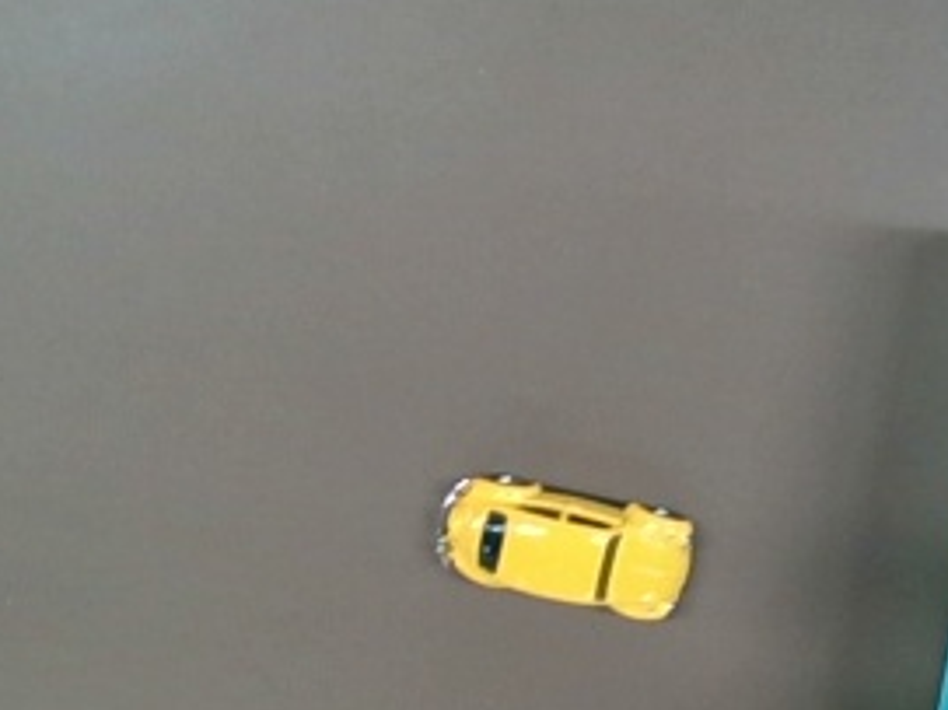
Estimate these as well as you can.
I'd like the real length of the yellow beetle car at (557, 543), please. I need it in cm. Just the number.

10.4

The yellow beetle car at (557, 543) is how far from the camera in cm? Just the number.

55.5

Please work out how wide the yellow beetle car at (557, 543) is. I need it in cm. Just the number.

4.6

